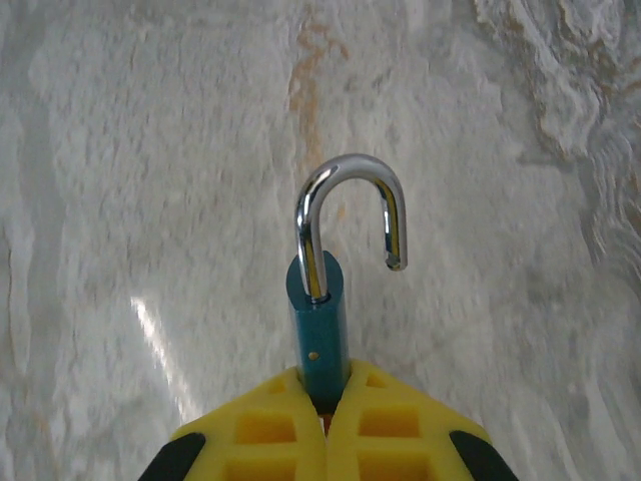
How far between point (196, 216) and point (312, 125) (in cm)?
5.1

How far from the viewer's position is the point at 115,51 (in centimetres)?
14.6

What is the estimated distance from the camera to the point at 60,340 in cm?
12.7

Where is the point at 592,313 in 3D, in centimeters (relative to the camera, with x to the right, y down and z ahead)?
(8.5, 2.3, 12.1)

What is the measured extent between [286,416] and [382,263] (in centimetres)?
6.6

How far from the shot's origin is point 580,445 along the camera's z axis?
0.375 ft

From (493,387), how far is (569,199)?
6.6 cm

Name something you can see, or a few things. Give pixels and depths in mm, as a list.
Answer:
- padlock (318, 331): 74 mm

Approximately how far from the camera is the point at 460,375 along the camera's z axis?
11.9 centimetres

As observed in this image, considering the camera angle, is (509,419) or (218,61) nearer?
(509,419)

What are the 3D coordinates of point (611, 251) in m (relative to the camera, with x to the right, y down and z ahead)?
(0.093, 0.003, 0.124)

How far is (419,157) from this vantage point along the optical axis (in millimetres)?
133

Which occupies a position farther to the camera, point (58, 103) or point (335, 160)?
point (58, 103)

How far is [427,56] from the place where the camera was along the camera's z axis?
0.140m

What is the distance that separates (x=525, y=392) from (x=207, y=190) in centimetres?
12.0

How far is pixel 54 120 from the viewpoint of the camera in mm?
142

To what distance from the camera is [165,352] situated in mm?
125
